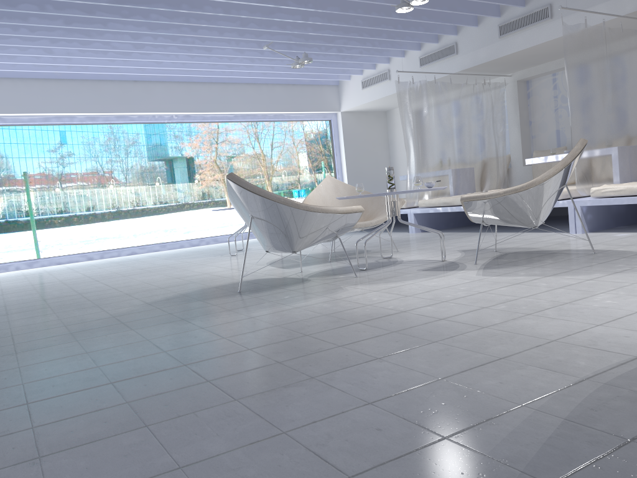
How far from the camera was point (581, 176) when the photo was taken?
4.88m

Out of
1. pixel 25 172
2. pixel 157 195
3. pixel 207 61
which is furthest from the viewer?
pixel 157 195

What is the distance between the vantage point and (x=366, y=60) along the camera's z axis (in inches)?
319

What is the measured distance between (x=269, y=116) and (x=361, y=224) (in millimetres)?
4841

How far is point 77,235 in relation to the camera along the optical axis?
9.08 meters

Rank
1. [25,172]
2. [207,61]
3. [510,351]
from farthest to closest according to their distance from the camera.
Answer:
[25,172]
[207,61]
[510,351]

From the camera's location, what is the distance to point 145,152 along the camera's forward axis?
31.6 ft

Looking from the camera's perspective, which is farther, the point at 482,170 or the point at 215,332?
the point at 482,170

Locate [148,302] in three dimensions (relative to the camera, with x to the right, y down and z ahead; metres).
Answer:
(-1.07, 0.40, 3.47)

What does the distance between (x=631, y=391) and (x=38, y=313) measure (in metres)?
3.27

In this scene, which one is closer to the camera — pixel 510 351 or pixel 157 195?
pixel 510 351

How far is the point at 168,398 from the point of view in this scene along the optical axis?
1626 millimetres

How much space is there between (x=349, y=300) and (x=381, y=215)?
2.15 metres

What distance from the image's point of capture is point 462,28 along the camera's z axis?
7.04 meters

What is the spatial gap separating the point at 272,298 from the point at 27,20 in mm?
4039

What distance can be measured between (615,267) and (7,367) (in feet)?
9.84

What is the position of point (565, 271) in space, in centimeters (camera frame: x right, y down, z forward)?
(137, 18, 307)

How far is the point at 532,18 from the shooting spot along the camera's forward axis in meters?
6.15

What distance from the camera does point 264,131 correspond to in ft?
35.4

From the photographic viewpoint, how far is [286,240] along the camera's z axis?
3506 millimetres

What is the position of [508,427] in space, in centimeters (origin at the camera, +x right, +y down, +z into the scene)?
(42, 41, 121)

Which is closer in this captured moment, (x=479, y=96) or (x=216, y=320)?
(x=216, y=320)

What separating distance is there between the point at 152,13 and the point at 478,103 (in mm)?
4240
